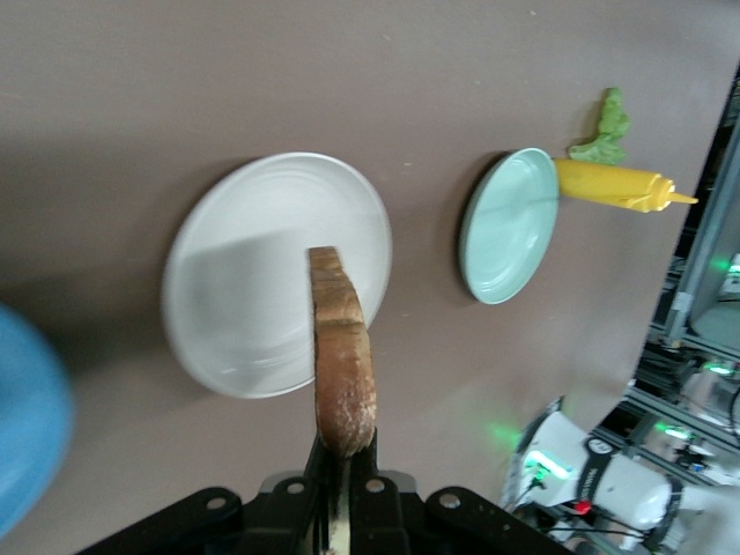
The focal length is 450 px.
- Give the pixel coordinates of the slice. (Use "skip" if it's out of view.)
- (345, 371)
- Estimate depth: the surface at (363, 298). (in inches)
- 16.9 inches
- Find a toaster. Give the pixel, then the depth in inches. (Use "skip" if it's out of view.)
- skip
